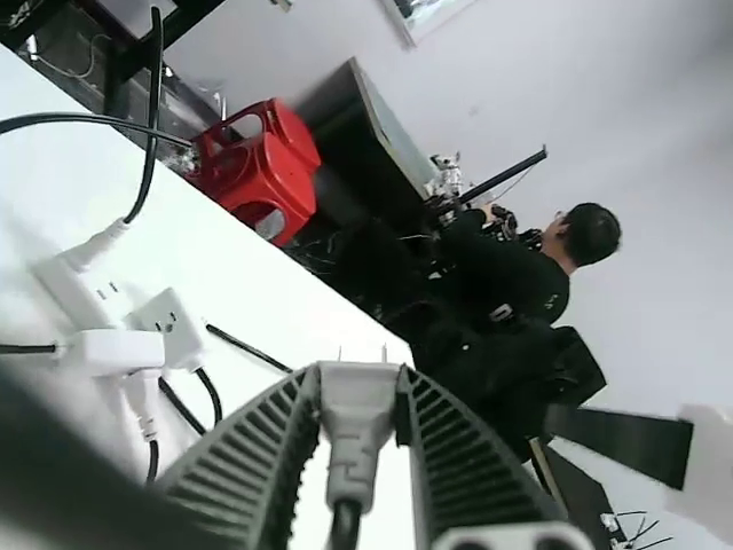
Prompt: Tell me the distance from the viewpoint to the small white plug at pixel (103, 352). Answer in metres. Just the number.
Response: 0.276

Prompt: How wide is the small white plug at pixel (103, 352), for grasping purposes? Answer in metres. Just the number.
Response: 0.025

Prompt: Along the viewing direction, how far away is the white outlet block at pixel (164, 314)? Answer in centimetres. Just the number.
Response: 31.4

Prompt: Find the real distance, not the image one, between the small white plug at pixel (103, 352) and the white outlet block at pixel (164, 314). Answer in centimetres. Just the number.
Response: 4.5

